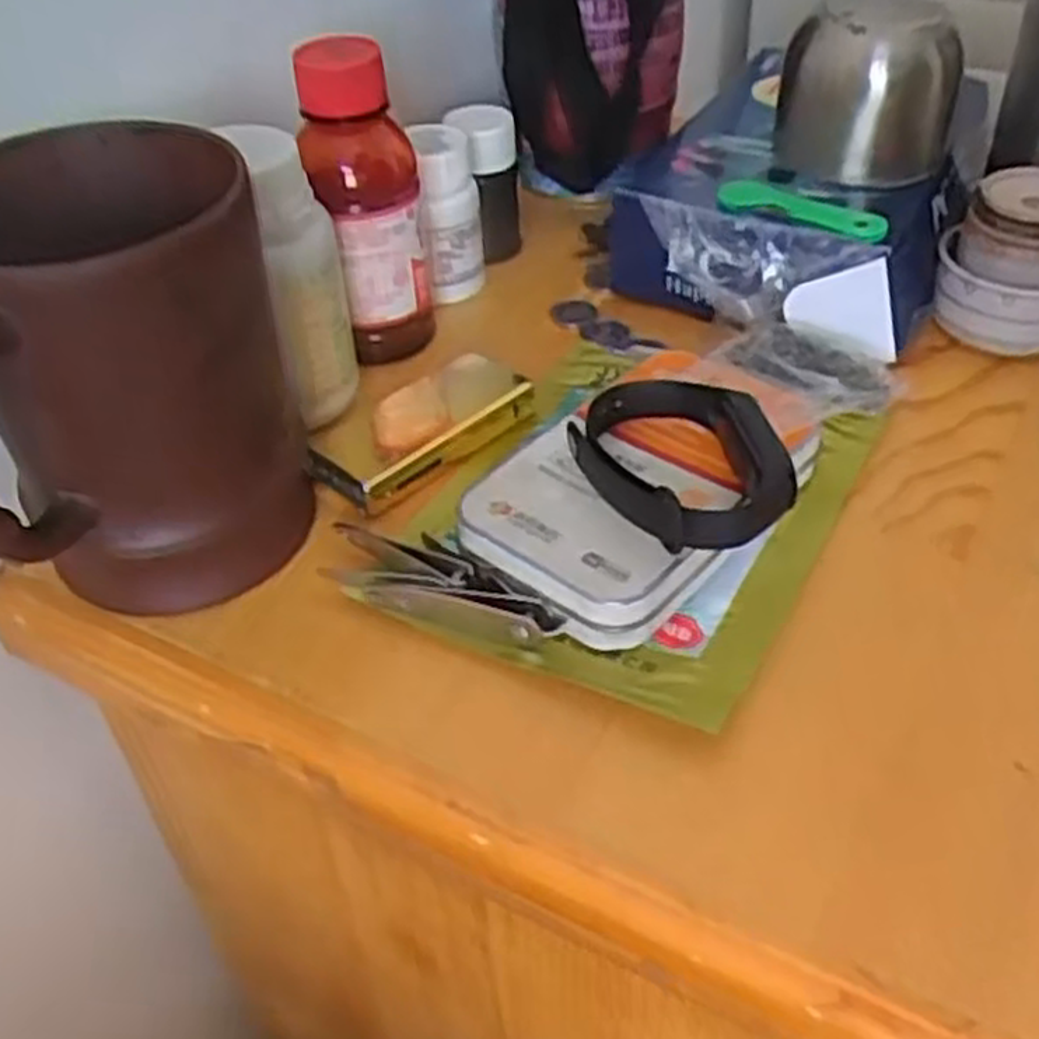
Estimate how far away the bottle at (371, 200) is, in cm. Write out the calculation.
Edges: (326, 34), (416, 353)
Physical size ≈ 11.5 cm
Apparent size = √((416 - 326)² + (353 - 34)²) = 331 px
Focal length ≈ 1080 px
Depth = focal length · physical size / apparent size = 1080 · 11.5 / 331 = 37.5 cm
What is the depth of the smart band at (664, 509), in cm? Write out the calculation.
Edges: (575, 462), (792, 462)
Physical size ≈ 6.1 cm
Apparent size = 792 - 575 = 217 px
Depth = focal length · physical size / apparent size = 1080 · 6.1 / 217 = 30.4 cm
